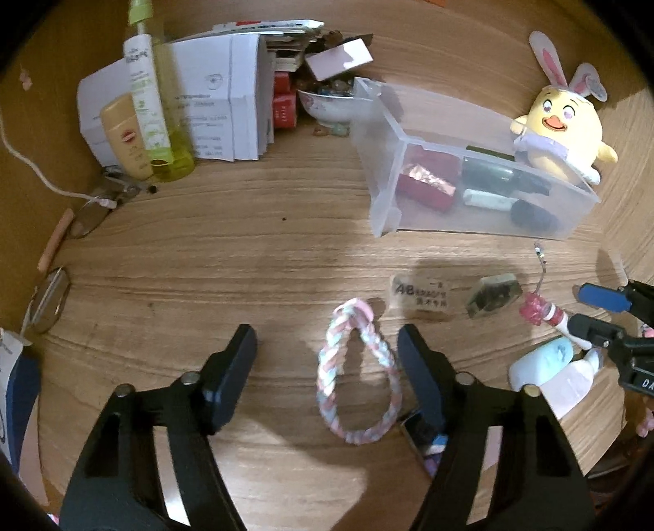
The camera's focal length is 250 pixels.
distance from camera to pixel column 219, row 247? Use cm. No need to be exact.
approx. 17 cm
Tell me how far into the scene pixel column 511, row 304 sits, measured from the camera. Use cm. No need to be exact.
approx. 15 cm
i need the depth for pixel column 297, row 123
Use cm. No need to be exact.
approx. 29 cm
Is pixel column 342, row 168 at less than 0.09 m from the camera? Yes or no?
no
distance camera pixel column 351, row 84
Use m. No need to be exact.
approx. 0.25 m
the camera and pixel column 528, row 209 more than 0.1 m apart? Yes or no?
yes
